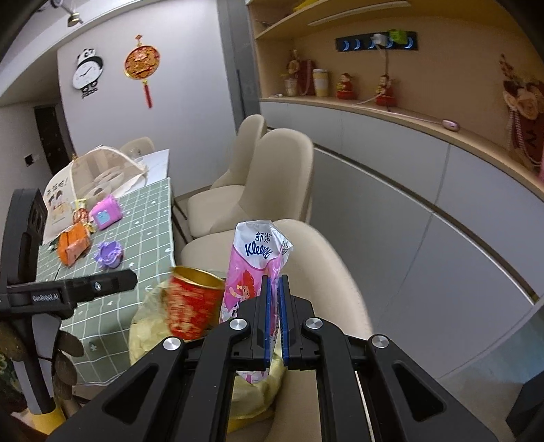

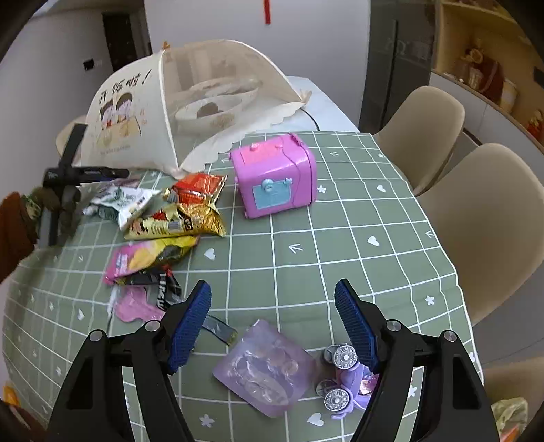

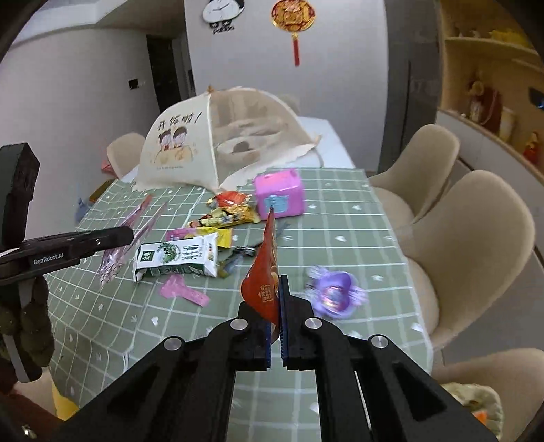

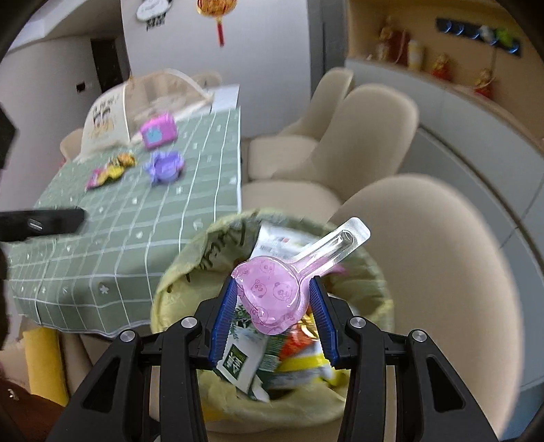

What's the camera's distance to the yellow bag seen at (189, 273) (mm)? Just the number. 187
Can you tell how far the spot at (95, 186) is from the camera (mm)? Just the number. 419
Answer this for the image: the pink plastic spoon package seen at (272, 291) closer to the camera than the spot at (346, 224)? Yes
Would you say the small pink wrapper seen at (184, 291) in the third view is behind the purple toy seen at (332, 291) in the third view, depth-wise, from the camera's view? Yes
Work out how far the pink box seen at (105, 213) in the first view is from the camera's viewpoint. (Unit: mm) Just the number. 518
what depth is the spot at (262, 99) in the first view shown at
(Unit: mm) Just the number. 1265
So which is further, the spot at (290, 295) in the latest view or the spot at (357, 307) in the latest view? spot at (357, 307) in the latest view
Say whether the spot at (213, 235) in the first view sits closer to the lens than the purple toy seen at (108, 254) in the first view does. No
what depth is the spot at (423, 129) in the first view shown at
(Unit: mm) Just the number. 408
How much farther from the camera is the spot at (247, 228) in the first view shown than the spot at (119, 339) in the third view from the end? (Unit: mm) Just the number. 99
